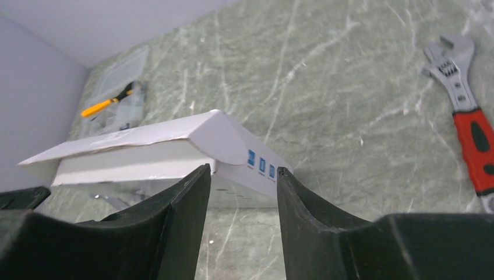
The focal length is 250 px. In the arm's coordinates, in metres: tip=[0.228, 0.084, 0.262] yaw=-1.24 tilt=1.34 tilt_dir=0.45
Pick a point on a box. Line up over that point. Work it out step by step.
Box: pixel (155, 151)
Going straight down, the gripper lands at: (332, 220)
Gap right in the picture ≈ -0.127 m
Gap up in the picture ≈ 0.050 m
Picture right, in the arm's axes = (cos(yaw), sin(yaw)) = (cos(-1.24), sin(-1.24)) = (0.325, -0.946)
Picture up, in the arm's axes = (-sin(yaw), cos(yaw)) = (0.946, 0.325)
Move = gap right × picture right + gap up × picture up = -0.127 × (0.325, -0.946) + 0.050 × (0.946, 0.325) = (0.006, 0.136) m
Goal = tip + move = (0.228, 0.084) + (0.006, 0.136) = (0.234, 0.220) m
Distance to move = √(0.006² + 0.136²) = 0.136 m
Lined up before moving (within 0.02 m)? 0.136 ≥ 0.02, so no
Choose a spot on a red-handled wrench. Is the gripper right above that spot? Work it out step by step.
Red-handled wrench: pixel (448, 66)
Going straight down, the gripper lands at: (332, 220)
Gap right in the picture ≈ 0.186 m
Gap up in the picture ≈ 0.191 m
Picture right, in the arm's axes = (cos(yaw), sin(yaw)) = (cos(-1.24), sin(-1.24)) = (0.325, -0.946)
Picture up, in the arm's axes = (-sin(yaw), cos(yaw)) = (0.946, 0.325)
Move = gap right × picture right + gap up × picture up = 0.186 × (0.325, -0.946) + 0.191 × (0.946, 0.325) = (0.241, -0.114) m
Goal = tip + move = (0.228, 0.084) + (0.241, -0.114) = (0.469, -0.030) m
Distance to move = √(0.241² + (-0.114)²) = 0.267 m
Lined up (within 0.02 m)? 0.267 ≥ 0.02, so no
